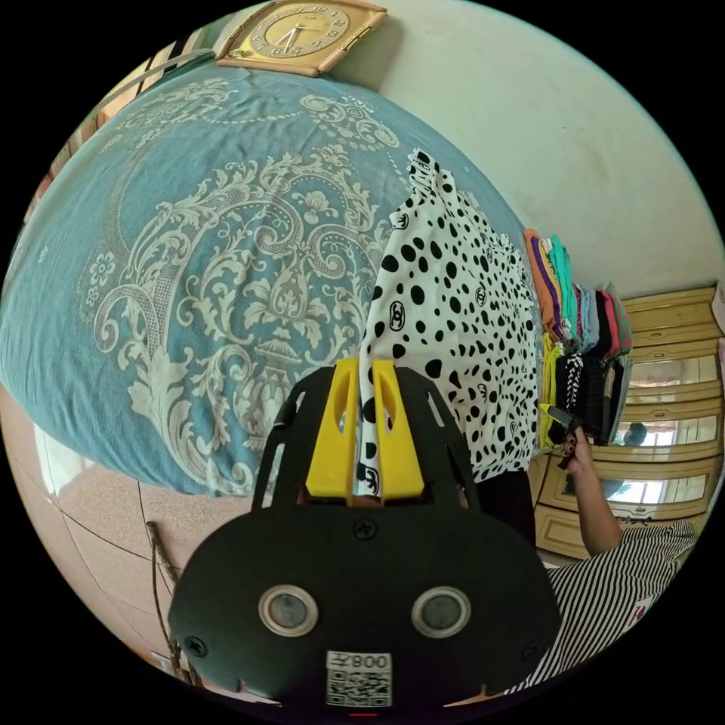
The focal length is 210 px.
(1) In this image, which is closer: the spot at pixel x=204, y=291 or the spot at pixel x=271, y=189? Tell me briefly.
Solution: Closer: the spot at pixel x=204, y=291
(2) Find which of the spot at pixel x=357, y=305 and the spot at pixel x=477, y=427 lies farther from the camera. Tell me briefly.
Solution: The spot at pixel x=477, y=427 is deeper.
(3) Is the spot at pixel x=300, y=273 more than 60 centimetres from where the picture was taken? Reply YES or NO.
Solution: NO
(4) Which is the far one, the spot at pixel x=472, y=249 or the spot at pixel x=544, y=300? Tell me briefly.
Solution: It would be the spot at pixel x=544, y=300.
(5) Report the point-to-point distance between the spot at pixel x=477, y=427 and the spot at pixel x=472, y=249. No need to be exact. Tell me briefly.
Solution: roughly 47 centimetres
